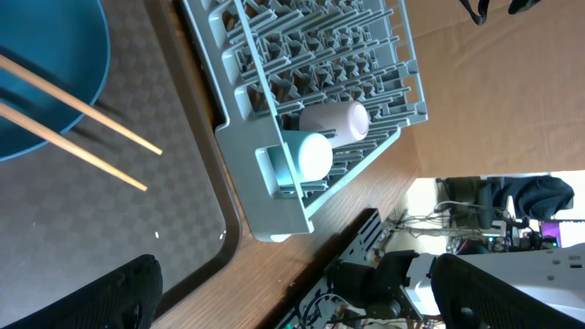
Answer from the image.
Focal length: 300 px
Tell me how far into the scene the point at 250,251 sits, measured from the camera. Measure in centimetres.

39.9

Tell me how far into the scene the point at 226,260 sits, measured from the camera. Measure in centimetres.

35.8

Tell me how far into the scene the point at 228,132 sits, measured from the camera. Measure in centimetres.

35.0

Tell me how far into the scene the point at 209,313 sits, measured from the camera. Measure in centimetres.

34.8

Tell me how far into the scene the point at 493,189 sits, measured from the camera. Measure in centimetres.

293.3

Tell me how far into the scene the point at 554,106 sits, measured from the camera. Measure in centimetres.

66.2

